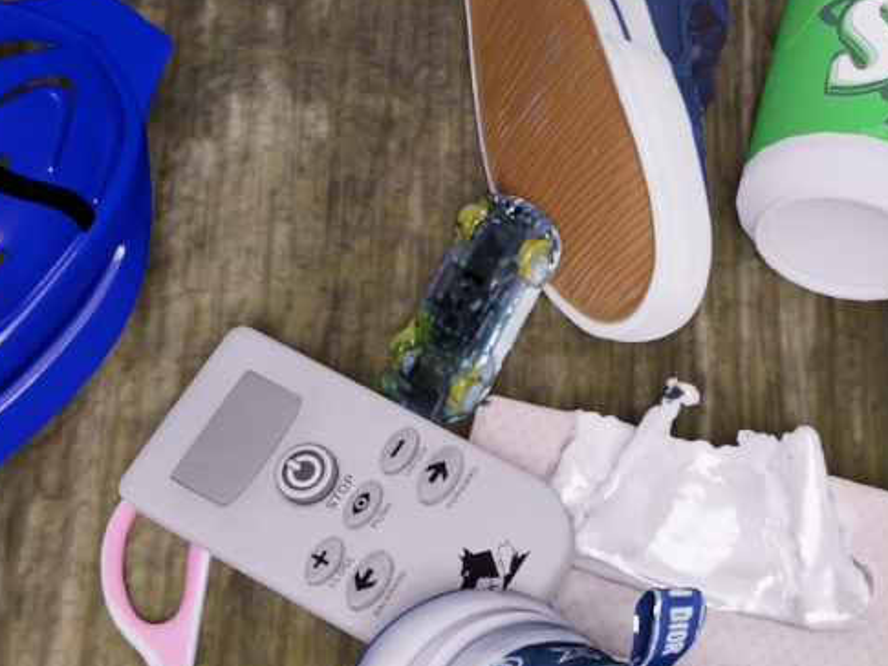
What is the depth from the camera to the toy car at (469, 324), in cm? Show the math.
Opposite edges: (526, 201), (417, 413)
Real size across the line of sight ≈ 8.7 cm
Size in the image = √((526 - 417)² + (413 - 201)²) = 238 px
Focal length ≈ 1680 px
Distance = focal length × real size / size in the image = 1680 × 8.7 / 238 = 61.4 cm
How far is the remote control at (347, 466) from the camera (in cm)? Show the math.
Opposite edges: (172, 405), (542, 600)
Real size across the line of sight ≈ 13.9 cm
Size in the image = √((542 - 172)² + (600 - 405)²) = 418 px
Distance = focal length × real size / size in the image = 1680 × 13.9 / 418 = 55.9 cm
